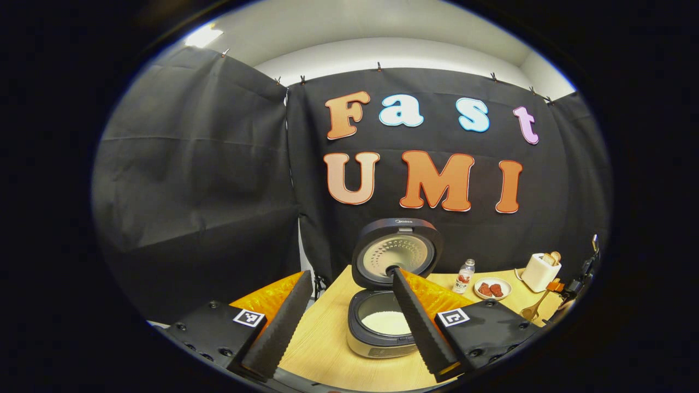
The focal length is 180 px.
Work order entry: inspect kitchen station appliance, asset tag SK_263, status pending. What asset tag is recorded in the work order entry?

SK_263

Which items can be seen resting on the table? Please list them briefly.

Open rice cooker, bottle, plate of reddish-brown food, white box-shaped holder

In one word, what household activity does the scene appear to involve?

Cooking

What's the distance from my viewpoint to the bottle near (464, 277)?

20.0 inches

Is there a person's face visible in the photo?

No, none is visible.

